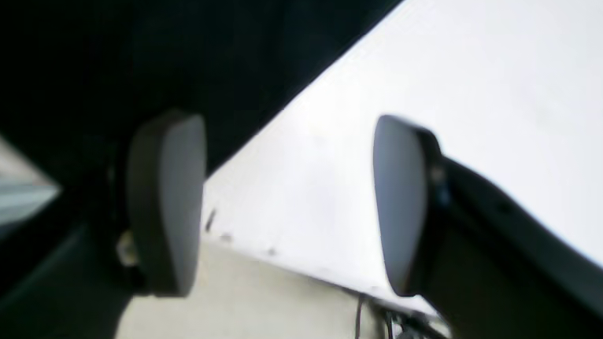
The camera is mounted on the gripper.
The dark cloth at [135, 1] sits fourteen centimetres from the camera.
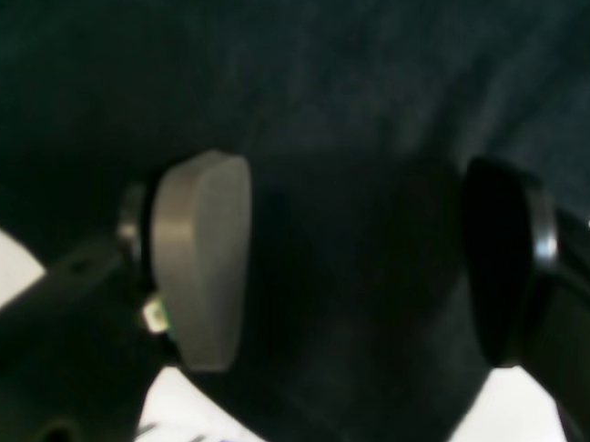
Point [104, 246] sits nine centimetres from the camera.
